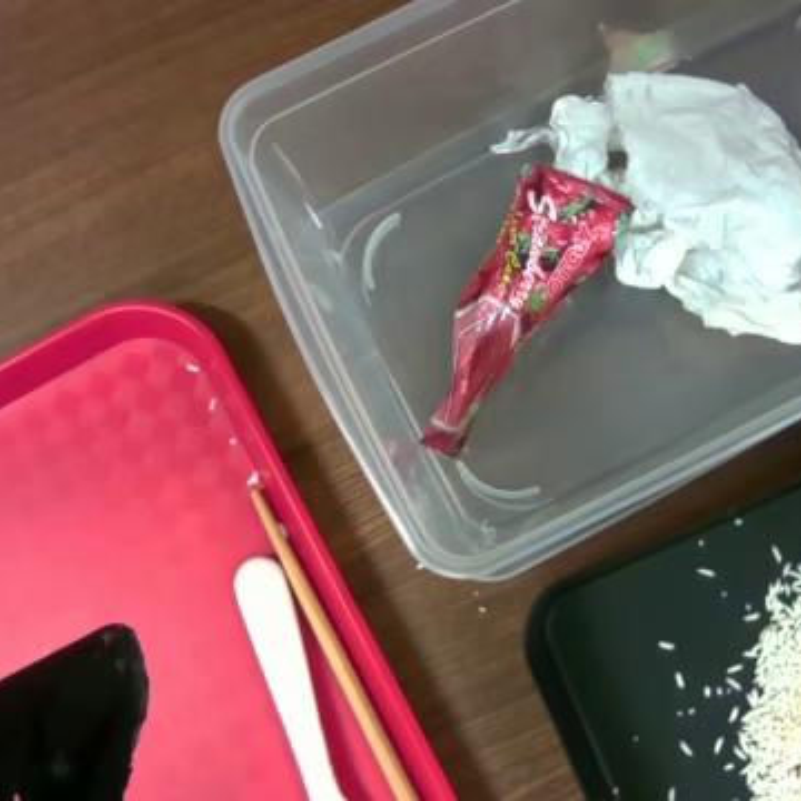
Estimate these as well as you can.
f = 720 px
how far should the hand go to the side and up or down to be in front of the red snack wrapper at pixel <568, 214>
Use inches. 1.3 inches to the right and 0.5 inches up in the gripper's frame.
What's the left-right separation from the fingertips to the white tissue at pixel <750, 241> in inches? Probably 3.9 inches to the right.
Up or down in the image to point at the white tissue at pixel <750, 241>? Move the hand up.
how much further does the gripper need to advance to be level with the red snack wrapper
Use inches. About 9.8 inches.
